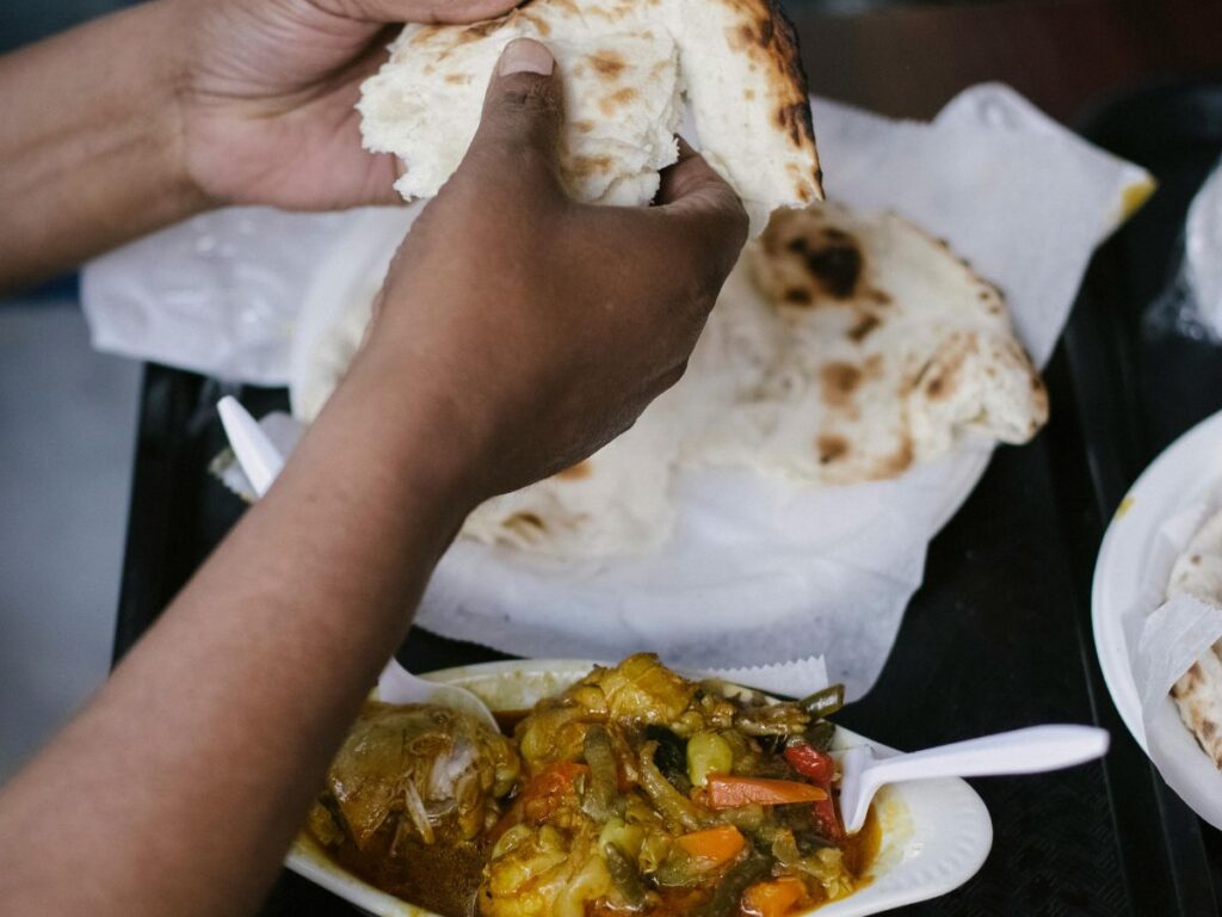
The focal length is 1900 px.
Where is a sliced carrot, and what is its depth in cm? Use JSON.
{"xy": [758, 792], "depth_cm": 51.0}
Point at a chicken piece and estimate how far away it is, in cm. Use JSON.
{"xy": [418, 774], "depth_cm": 51.9}
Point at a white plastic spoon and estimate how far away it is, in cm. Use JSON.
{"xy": [260, 480], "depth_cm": 54.6}
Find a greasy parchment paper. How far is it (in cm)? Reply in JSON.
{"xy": [745, 518], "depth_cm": 65.4}
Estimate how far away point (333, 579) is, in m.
0.430
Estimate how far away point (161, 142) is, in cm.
66.3
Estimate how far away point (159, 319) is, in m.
0.719
